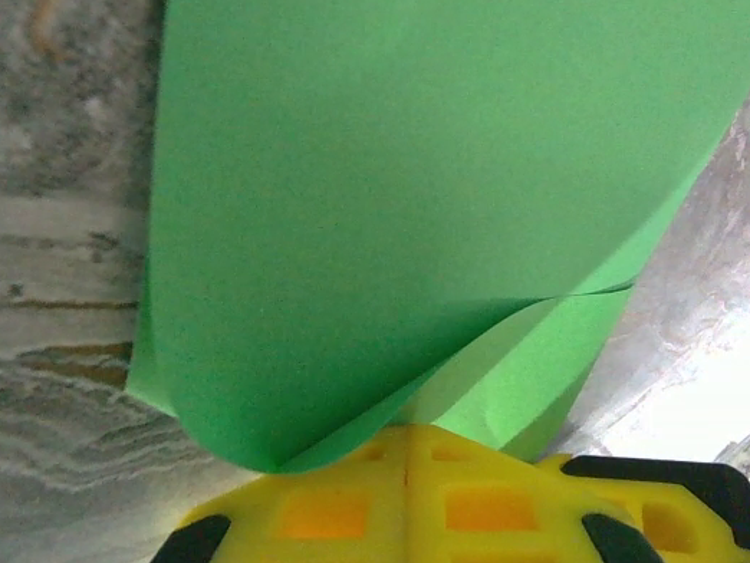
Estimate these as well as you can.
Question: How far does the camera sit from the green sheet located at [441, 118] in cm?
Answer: 6 centimeters

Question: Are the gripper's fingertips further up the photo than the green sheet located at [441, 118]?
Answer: no

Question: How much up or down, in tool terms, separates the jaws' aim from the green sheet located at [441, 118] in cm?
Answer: up 6 centimeters

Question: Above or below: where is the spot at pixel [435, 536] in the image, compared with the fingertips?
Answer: below

